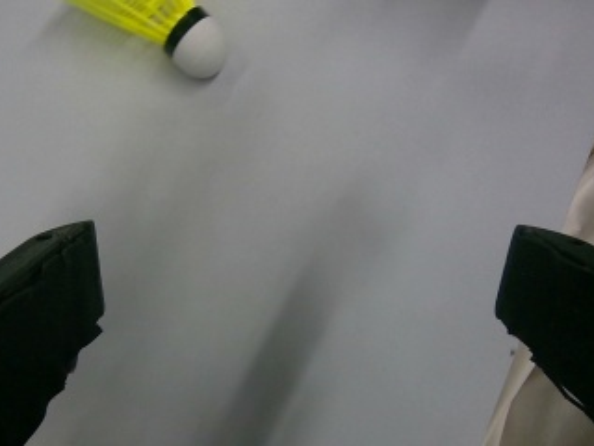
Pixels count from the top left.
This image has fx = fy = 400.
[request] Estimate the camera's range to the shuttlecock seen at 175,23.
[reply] 17.1cm.
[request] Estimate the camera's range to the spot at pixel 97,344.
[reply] 16.6cm.
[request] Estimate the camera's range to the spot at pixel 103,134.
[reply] 18.6cm.
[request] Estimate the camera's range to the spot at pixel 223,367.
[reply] 17.0cm.
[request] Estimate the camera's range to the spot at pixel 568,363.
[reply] 7.9cm.
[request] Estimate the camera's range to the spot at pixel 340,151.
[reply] 19.7cm.
